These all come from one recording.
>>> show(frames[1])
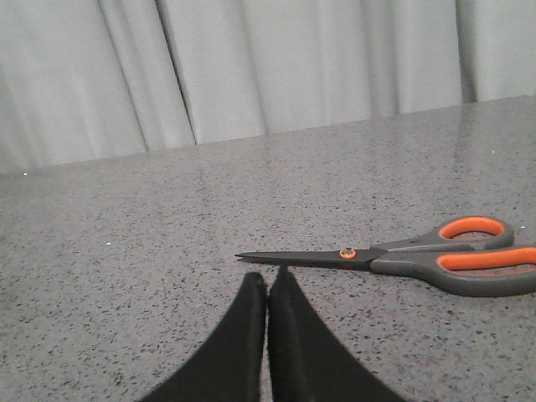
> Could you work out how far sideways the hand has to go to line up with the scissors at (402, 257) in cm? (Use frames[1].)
Right: 8.6 centimeters
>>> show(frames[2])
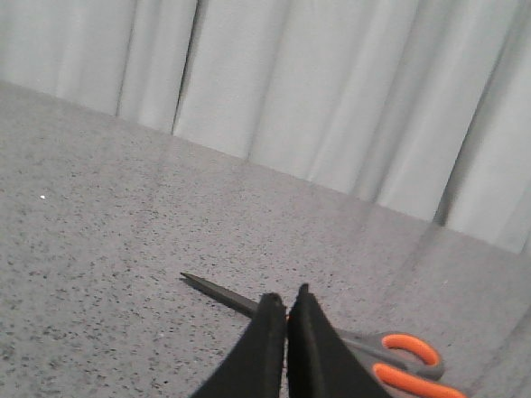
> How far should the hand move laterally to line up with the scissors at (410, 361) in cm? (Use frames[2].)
Right: 8.0 centimeters
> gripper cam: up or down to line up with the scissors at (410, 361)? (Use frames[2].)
Down
